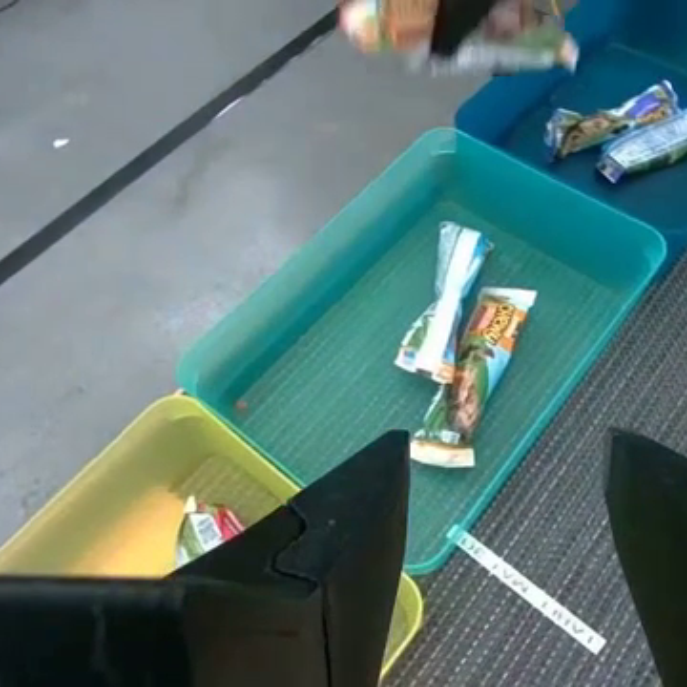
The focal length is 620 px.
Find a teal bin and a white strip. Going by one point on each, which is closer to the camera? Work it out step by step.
Teal bin: at (289, 369), depth ≈ 41.7 cm
White strip: at (497, 565), depth ≈ 35.1 cm
Compare the depths: 35.1 < 41.7
Closer to the camera: white strip
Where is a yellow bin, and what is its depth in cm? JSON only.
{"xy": [104, 531], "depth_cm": 34.8}
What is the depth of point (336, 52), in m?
1.93
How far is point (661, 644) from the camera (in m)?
0.08
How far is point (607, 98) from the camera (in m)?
0.55
